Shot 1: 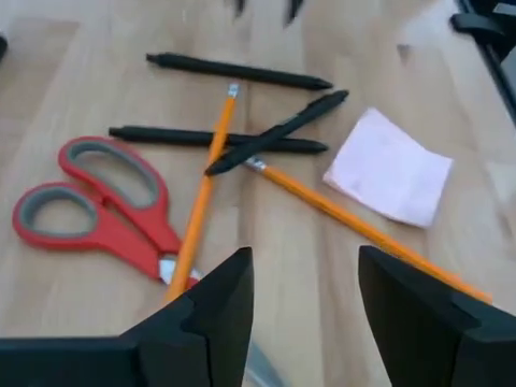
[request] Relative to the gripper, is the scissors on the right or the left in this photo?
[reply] Left
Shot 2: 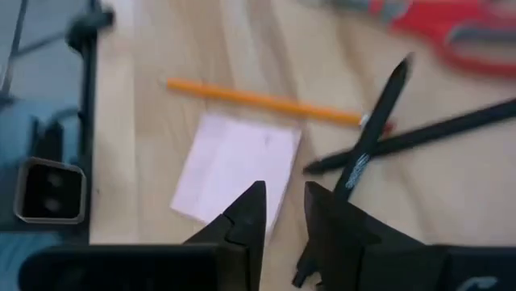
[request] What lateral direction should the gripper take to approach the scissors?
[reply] Right
